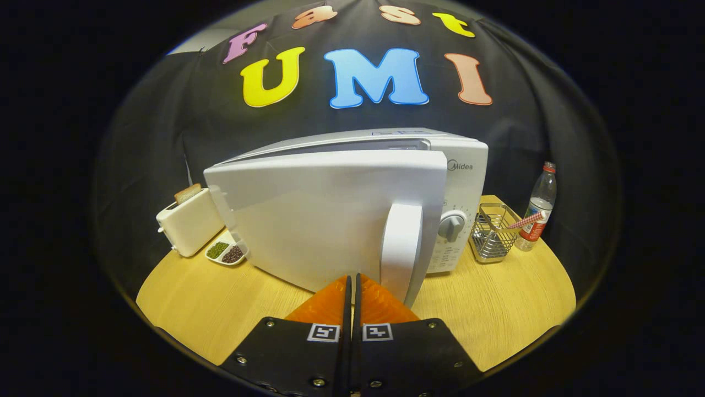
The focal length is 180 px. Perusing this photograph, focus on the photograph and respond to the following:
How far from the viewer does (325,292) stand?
11.2 centimetres

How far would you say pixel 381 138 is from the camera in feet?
0.518

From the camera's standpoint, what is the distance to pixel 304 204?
0.144 metres

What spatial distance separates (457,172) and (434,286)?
0.200 m

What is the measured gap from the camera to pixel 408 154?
0.103 meters

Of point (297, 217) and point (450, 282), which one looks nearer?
point (297, 217)

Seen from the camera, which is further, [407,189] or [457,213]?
[457,213]

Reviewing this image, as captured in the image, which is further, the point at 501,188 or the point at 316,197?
the point at 501,188

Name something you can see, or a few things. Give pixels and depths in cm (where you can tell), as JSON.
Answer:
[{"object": "wooden tabletop", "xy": [496, 309]}, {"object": "white toaster", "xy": [189, 224]}, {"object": "wire basket", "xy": [492, 231]}, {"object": "small divided dish", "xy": [223, 249], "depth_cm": 36.9}, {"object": "white microwave", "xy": [385, 182], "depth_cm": 11.0}, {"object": "clear plastic bottle", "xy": [539, 208]}]

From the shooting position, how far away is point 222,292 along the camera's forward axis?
245mm

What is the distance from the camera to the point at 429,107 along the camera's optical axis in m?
0.487

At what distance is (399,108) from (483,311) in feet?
2.125

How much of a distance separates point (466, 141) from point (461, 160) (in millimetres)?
23

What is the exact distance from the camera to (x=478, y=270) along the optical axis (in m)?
0.242

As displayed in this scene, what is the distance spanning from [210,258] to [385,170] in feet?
1.602

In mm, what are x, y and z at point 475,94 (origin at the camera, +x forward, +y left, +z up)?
(419, -425, 464)

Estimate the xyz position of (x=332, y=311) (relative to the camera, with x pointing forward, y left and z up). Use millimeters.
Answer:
(87, 15, -71)

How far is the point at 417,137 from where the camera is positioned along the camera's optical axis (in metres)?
0.157
